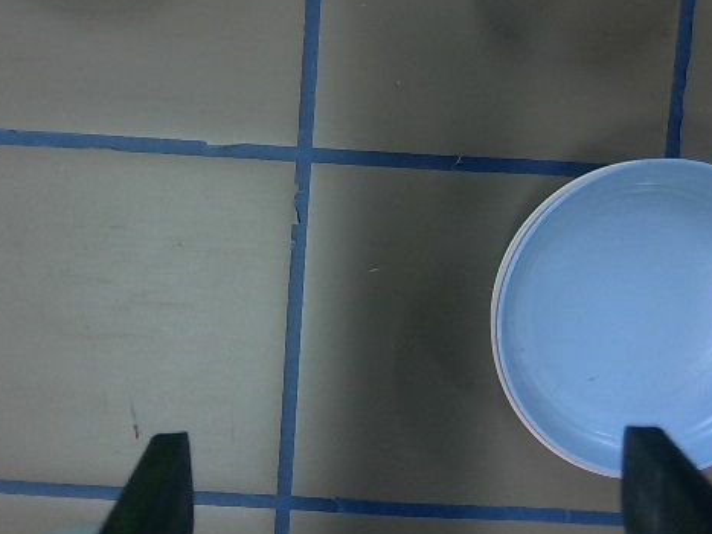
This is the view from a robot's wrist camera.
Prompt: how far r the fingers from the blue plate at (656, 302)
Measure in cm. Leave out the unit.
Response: 36.4

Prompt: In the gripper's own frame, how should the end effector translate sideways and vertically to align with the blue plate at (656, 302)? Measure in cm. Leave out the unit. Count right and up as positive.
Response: (19.3, -4.9)

